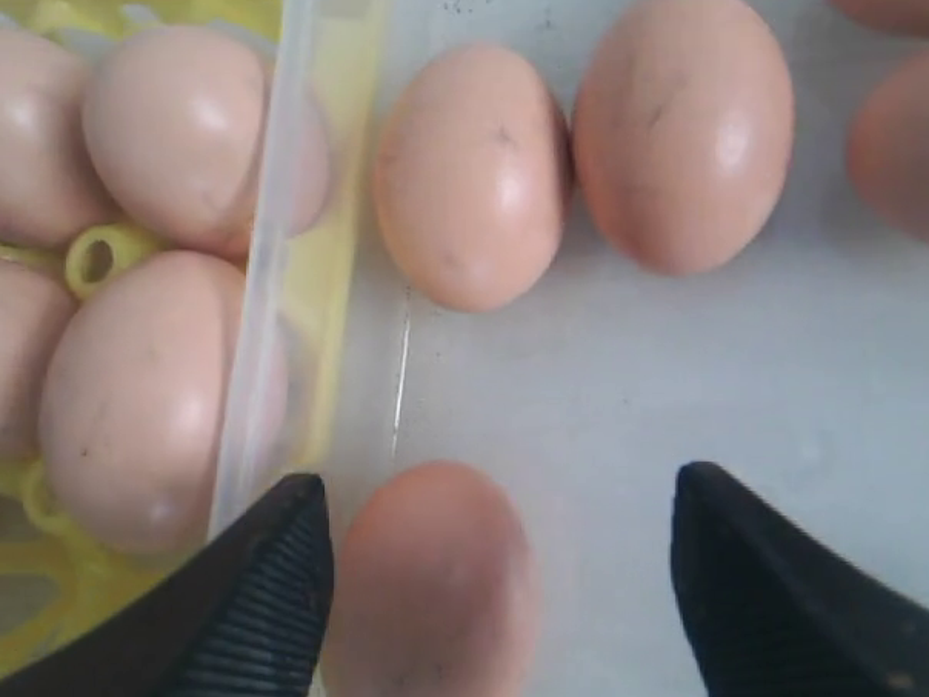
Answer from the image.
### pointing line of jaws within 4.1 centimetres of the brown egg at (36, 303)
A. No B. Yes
A. No

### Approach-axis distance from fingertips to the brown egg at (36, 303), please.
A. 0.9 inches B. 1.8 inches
B. 1.8 inches

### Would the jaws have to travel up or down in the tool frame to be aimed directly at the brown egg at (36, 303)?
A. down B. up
B. up

